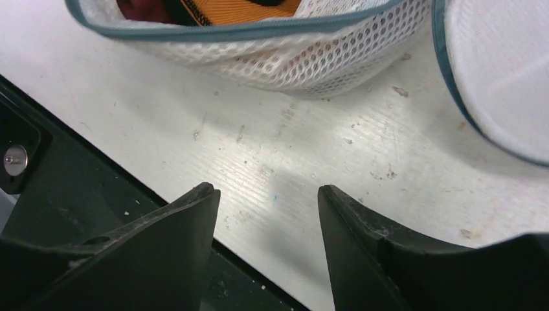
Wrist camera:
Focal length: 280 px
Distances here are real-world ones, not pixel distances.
the spot at pixel (45, 167) / the spot at pixel (325, 158) distance	26.0 cm
the spot at pixel (191, 100) depth from viewpoint	22.4 cm
the spot at pixel (496, 90) camera range	16.7 cm
range to the spot at pixel (325, 158)	19.3 cm
the spot at pixel (247, 111) to the spot at pixel (387, 278) straight line	16.5 cm
distance from camera to the spot at pixel (247, 111)	21.1 cm
distance camera to the spot at pixel (385, 168)	18.2 cm
